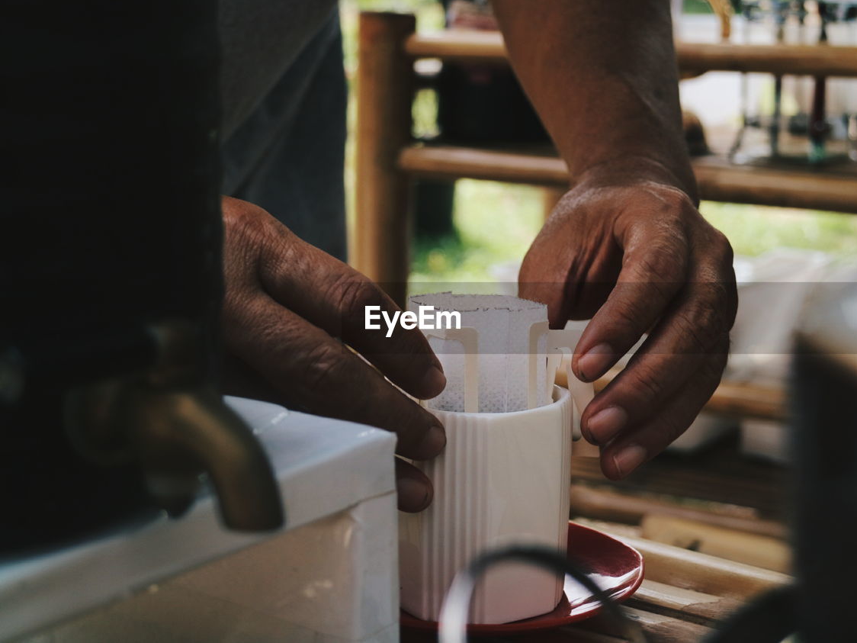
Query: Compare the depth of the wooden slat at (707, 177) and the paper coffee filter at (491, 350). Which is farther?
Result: the wooden slat
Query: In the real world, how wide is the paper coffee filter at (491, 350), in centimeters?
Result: That'd be about 6.6 cm.
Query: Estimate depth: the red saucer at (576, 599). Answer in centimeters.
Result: 77.8 cm or so.
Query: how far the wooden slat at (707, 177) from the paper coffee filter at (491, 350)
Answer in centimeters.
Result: roughly 95.3 cm
